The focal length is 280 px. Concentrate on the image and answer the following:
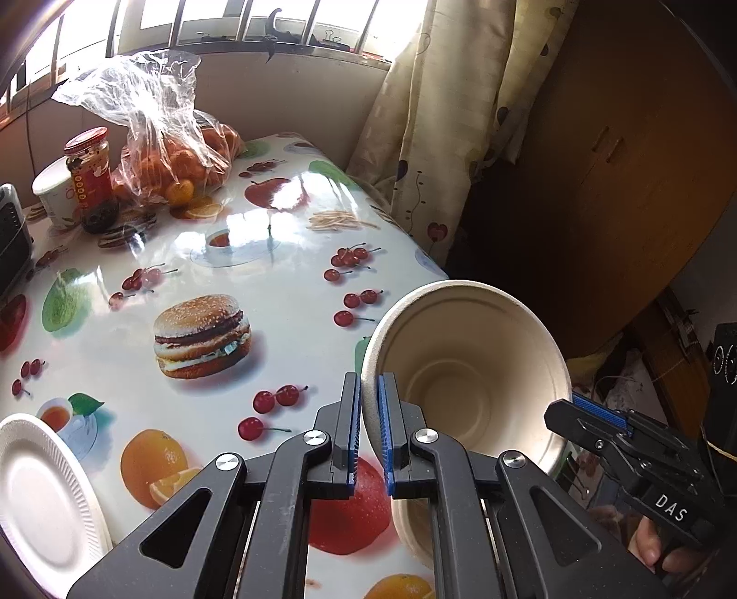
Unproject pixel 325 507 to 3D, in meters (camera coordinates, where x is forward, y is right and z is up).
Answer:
(0.173, -0.030, -0.148)

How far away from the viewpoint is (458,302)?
6.52 inches

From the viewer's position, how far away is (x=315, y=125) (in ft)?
1.86

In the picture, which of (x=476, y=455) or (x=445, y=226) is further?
(x=445, y=226)

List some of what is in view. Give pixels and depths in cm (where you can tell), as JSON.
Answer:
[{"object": "beige paper bowl", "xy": [465, 369], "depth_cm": 18.2}, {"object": "white cup", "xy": [55, 194]}, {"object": "white paper plate", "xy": [42, 502]}, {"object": "table", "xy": [286, 295], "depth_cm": 27.9}, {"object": "red-lidded jar", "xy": [90, 175]}, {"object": "curtain", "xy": [429, 115], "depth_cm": 41.8}]

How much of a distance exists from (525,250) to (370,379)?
90.0cm

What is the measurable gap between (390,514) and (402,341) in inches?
5.78

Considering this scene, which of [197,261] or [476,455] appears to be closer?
[476,455]

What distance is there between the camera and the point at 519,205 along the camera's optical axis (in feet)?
2.58

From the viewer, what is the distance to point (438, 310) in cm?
16.4

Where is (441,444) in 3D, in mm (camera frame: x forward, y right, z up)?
(76, 22, -40)

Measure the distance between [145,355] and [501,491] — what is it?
268mm

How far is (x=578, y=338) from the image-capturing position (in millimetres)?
736

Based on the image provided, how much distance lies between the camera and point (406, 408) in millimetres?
100

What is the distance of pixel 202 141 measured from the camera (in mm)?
294

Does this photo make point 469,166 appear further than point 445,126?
Yes

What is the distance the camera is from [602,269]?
625 millimetres

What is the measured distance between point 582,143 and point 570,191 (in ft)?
0.55
